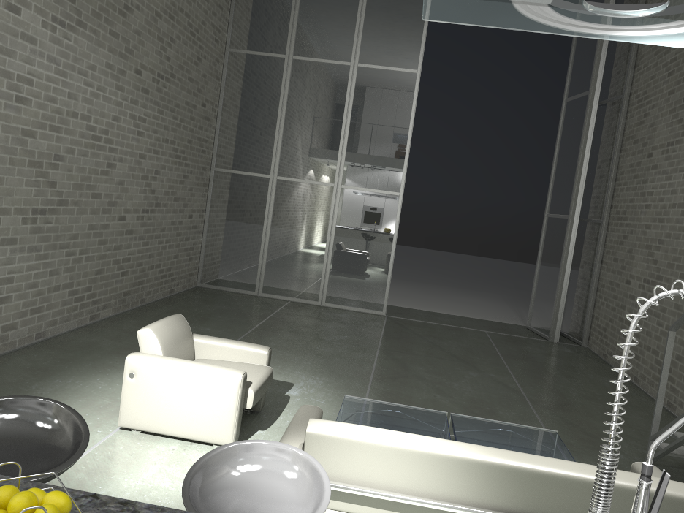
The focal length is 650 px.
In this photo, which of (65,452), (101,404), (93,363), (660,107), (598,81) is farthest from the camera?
(598,81)

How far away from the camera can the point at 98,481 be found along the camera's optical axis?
371 centimetres

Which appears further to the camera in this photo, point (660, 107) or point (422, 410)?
point (660, 107)

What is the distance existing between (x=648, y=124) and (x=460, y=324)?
165 inches

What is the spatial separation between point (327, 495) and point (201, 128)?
8810 millimetres

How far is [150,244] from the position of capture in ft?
28.7

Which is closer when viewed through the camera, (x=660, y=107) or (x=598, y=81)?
(x=660, y=107)

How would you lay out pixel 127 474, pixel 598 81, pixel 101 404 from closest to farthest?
1. pixel 127 474
2. pixel 101 404
3. pixel 598 81

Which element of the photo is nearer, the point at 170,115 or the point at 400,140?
the point at 170,115

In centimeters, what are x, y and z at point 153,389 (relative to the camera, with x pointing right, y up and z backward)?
(-128, -90, -439)

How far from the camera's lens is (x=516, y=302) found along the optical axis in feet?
49.6

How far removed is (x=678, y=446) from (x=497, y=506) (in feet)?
8.15

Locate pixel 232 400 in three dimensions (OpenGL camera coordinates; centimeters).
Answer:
(-74, -96, -434)

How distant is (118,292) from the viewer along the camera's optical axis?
801 cm

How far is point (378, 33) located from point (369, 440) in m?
8.59

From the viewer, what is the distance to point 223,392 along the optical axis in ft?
14.2

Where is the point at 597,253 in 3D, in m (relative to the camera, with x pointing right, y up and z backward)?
(4.04, 0.04, -10.27)

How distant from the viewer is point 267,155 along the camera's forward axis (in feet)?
35.2

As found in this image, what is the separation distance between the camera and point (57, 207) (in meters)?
6.33

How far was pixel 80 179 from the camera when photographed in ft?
21.9

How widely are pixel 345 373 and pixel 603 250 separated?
5542 mm

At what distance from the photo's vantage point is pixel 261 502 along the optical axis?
204 centimetres

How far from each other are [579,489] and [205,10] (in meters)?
8.63
